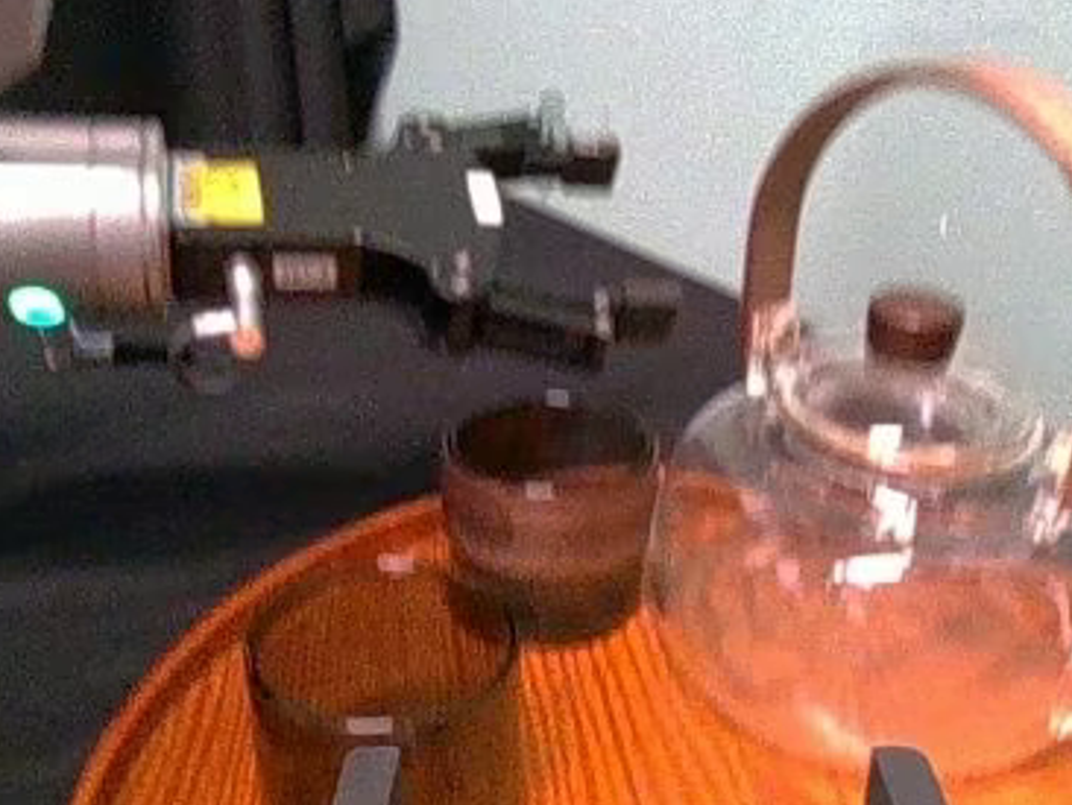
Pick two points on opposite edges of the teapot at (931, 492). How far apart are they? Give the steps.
Actual size ≈ 19.3 cm
Endpoints: (797, 122), (1028, 757)
Apparent size = √((1028 − 797)² + (757 − 122)²) = 676 px
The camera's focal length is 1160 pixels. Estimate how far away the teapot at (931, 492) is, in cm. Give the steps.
Distance = focal length × actual size ÷ apparent size = 1160 × 19.3 ÷ 676 = 33.1 cm
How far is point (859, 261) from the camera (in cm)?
62.7
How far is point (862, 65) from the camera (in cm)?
59.1
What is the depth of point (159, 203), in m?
0.319
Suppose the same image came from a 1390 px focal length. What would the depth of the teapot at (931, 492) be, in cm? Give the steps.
Distance = focal length × actual size ÷ apparent size = 1390 × 19.3 ÷ 676 = 39.7 cm
